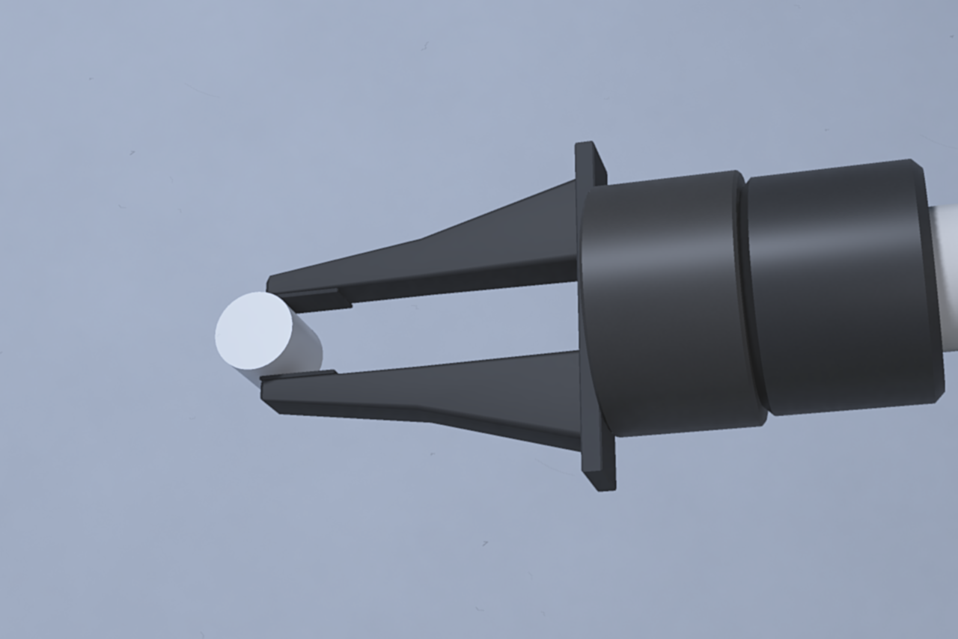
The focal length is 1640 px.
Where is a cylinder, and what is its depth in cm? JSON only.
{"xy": [266, 338], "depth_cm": 49.4}
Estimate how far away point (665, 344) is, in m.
0.44
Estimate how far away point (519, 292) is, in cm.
80.0
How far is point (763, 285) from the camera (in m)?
0.44
